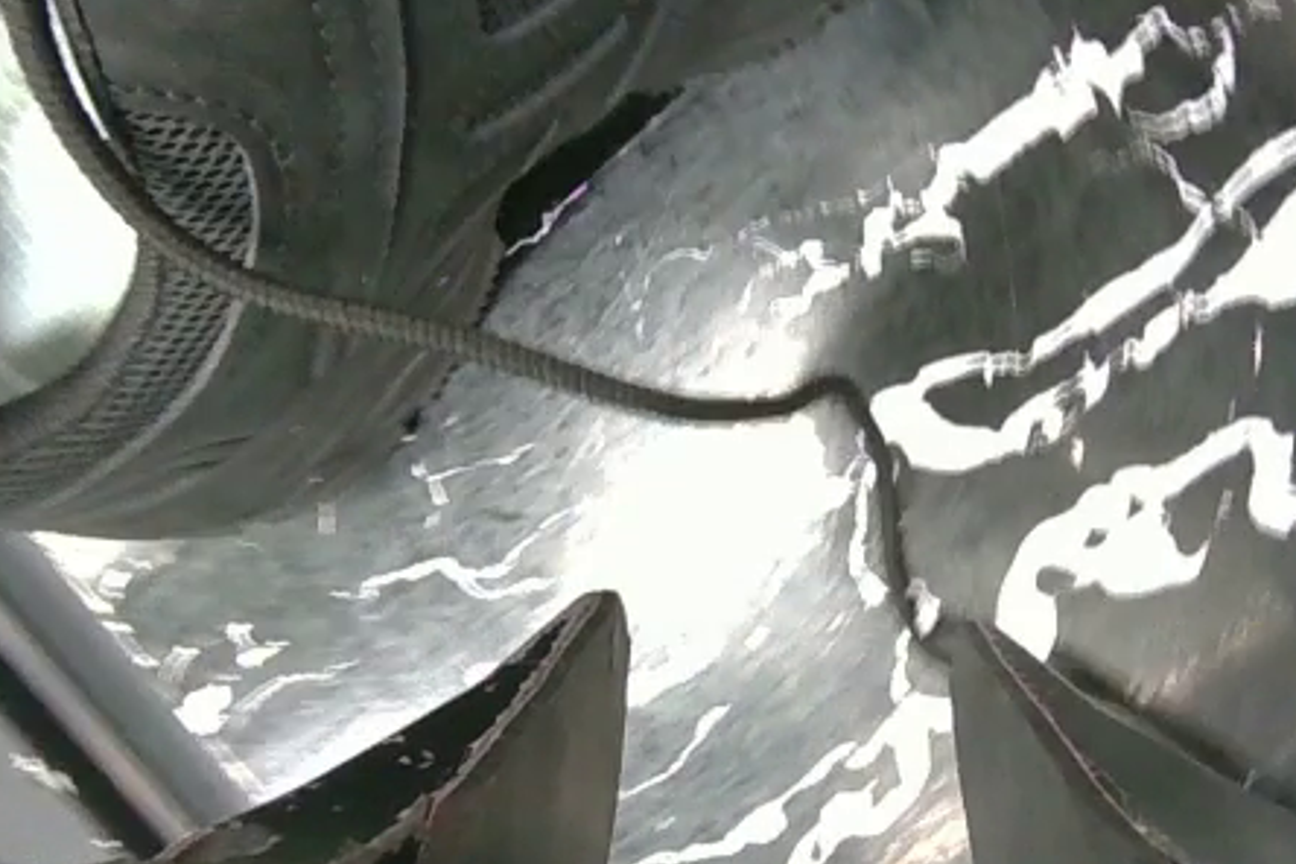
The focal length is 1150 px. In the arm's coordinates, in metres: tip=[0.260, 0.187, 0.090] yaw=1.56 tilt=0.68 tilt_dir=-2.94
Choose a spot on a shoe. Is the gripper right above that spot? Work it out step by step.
Shoe: at (307, 13)
Going straight down, the gripper lands at: (852, 508)
Offset right in the picture: about -0.046 m
Offset up in the picture: about 0.075 m
Picture right, in the arm's axes = (cos(yaw), sin(yaw)) = (cos(1.56), sin(1.56)) = (0.011, 1.000)
Picture up, in the arm's axes = (-sin(yaw), cos(yaw)) = (-1.000, 0.011)
Move = offset right * picture right + offset up * picture up = -0.046 * (0.011, 1.000) + 0.075 * (-1.000, 0.011) = (-0.076, -0.045) m
New position = tip + move = (0.260, 0.187) + (-0.076, -0.045) = (0.184, 0.142) m
Length of the move = sqrt((-0.076)^2 + (-0.045)^2) = 0.088 m
Lined up (within 0.02 m)? 0.088 >= 0.02, so no
